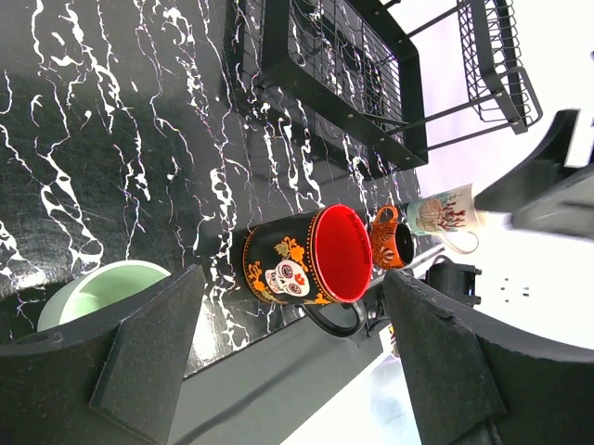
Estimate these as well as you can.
The mint-green cup closer than 30 centimetres to the fingertips? Answer yes or no. -> Yes
